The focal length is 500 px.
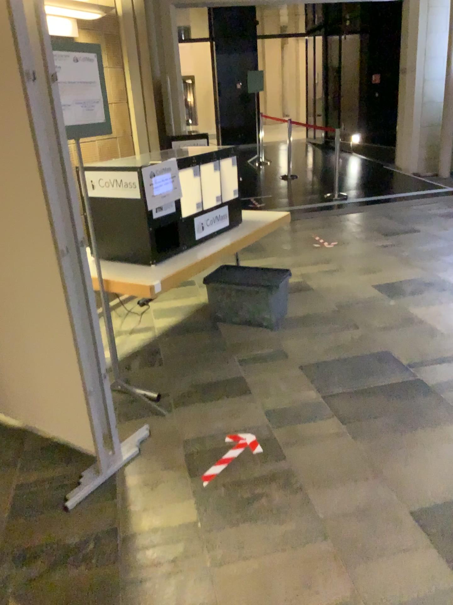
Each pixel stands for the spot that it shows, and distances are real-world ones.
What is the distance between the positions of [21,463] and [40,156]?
56.9 inches

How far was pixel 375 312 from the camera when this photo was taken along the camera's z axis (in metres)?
3.72

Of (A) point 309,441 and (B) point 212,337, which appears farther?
(B) point 212,337

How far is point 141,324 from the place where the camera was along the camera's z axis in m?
3.82

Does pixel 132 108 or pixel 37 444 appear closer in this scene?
pixel 37 444

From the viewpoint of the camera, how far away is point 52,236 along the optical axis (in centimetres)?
187

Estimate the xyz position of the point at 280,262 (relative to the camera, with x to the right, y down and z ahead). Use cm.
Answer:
(55, -33, 497)

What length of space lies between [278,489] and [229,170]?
205 cm

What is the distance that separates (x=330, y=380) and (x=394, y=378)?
357 mm

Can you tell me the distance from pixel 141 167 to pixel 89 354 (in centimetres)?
106

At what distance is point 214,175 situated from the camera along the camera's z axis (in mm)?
3184

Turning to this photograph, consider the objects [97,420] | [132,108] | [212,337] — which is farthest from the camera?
[132,108]

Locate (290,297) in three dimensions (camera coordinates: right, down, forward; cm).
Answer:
(52, 2, 409)

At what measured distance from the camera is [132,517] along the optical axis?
2.00m

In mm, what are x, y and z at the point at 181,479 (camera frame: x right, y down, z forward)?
(-191, 801, 2201)

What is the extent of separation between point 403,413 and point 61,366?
5.46ft

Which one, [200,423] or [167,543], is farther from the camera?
[200,423]

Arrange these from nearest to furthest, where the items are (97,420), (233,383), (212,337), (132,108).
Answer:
1. (97,420)
2. (233,383)
3. (212,337)
4. (132,108)

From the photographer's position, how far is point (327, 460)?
7.37 ft

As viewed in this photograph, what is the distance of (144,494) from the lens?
6.97 feet

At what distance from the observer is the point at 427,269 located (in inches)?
177

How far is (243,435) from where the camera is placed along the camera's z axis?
247 cm

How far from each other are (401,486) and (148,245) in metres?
1.70
